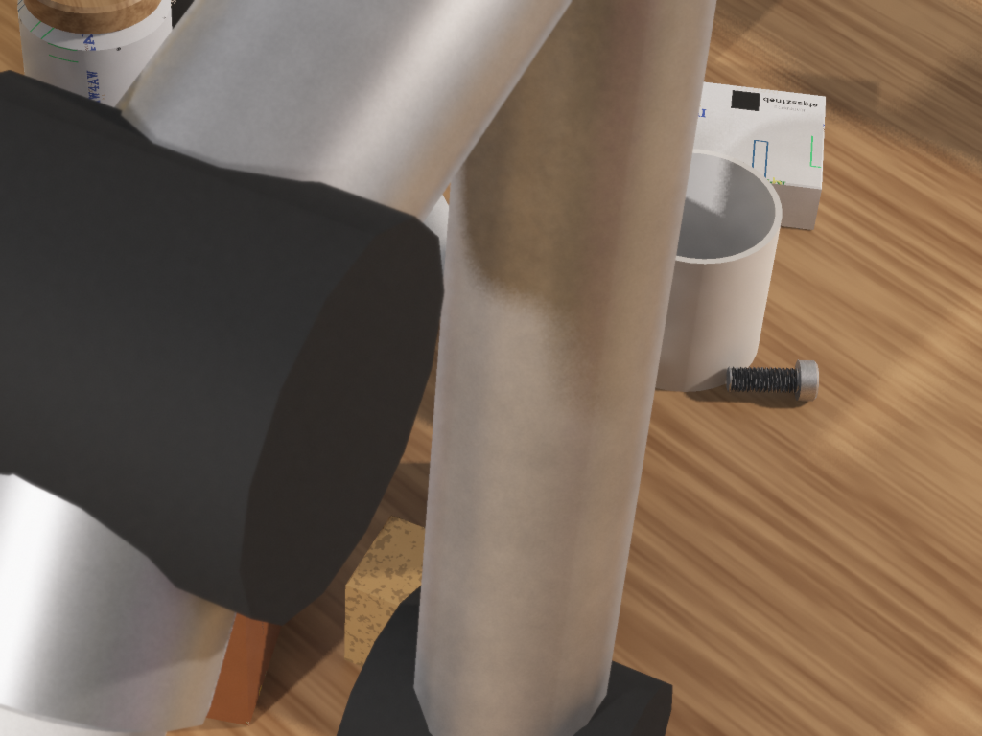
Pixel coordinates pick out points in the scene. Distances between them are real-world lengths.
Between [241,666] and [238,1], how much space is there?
1.620ft

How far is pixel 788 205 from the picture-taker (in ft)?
3.903

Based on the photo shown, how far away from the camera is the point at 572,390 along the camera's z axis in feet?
2.254

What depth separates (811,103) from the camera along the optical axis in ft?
4.018

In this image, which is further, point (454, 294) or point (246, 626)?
point (246, 626)

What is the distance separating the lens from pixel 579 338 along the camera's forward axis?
2.209 ft

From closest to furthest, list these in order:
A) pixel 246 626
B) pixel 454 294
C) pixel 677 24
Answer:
pixel 677 24, pixel 454 294, pixel 246 626

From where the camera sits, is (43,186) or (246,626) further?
(246,626)

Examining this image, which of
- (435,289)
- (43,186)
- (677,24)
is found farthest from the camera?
(677,24)

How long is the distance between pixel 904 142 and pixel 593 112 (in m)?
0.661

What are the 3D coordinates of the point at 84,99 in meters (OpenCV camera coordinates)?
(-0.082, -0.054, 0.491)

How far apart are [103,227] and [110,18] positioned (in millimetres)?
631

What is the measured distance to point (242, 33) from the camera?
1.595 ft

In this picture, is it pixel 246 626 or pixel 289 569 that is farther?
pixel 246 626

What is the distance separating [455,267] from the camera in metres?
0.682

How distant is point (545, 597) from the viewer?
74.8 centimetres

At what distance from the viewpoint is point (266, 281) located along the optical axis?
1.462 feet

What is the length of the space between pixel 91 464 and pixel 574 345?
0.243m

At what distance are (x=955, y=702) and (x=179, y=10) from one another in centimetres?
53.1

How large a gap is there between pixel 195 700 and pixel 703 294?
0.616 meters

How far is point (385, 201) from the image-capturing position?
49.0 cm

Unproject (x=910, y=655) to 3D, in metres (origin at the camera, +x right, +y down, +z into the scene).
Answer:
(0.175, 0.120, 1.017)

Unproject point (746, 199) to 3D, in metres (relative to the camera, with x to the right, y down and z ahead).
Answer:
(0.117, -0.077, 1.117)
